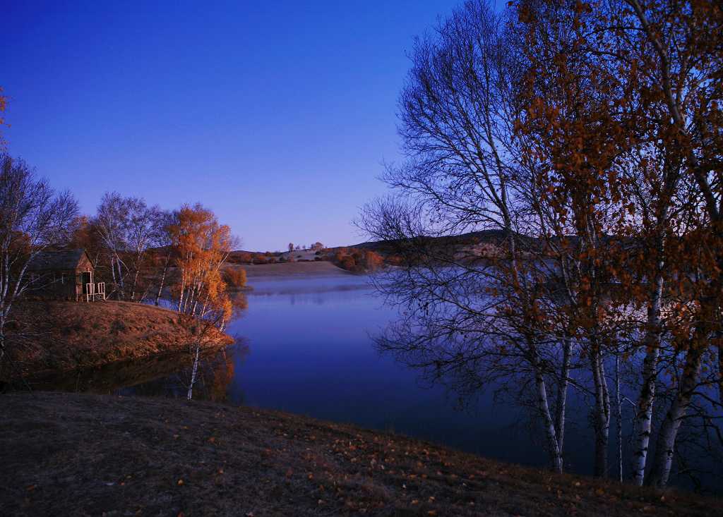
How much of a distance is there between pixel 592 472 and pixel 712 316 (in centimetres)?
757

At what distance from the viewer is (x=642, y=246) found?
5398mm

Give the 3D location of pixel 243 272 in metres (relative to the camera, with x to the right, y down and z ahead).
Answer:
(-17.73, 2.12, 62.97)

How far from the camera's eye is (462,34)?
859 centimetres

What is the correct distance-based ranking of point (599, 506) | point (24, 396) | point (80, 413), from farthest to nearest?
point (24, 396) > point (80, 413) > point (599, 506)

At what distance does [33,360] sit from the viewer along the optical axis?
20188 millimetres

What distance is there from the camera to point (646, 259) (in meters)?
4.91

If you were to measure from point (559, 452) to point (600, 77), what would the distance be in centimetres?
665

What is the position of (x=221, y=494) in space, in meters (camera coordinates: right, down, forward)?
(-1.54, 2.60, 4.61)

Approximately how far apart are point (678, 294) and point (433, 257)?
4.13 m

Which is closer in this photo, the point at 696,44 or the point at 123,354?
the point at 696,44

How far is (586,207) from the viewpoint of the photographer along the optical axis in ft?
16.9

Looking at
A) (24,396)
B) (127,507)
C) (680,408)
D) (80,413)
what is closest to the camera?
(127,507)

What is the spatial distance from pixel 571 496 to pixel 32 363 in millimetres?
23665

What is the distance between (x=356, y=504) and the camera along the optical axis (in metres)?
4.56

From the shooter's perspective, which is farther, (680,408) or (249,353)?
(249,353)

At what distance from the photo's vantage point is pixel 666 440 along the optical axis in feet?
20.1

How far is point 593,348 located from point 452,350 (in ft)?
17.6

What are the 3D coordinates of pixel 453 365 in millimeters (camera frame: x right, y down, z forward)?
(1901, 2214, 8664)

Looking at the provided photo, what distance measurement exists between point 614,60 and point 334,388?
16.0m

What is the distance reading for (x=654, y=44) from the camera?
16.5 feet

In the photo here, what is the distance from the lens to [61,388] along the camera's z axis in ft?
57.7

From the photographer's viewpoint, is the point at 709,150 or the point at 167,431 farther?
the point at 167,431
